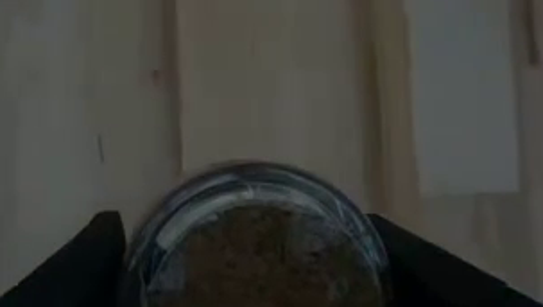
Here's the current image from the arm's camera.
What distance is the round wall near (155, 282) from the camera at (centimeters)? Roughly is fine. about 8 cm
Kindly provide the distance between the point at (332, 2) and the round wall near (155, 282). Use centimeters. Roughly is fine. about 19 cm
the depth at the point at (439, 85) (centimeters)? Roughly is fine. about 25 cm
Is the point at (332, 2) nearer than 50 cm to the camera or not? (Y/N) Y
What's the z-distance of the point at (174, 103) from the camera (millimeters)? about 230 mm
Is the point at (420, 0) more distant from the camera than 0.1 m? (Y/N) Y
